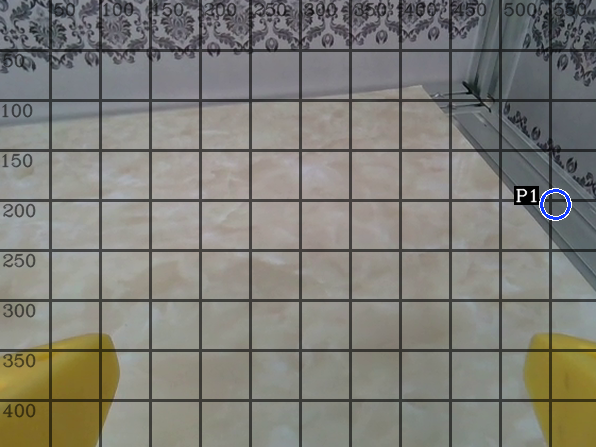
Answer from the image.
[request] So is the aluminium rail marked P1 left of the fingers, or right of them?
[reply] right
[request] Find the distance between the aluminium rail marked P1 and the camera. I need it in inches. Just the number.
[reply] 13.3
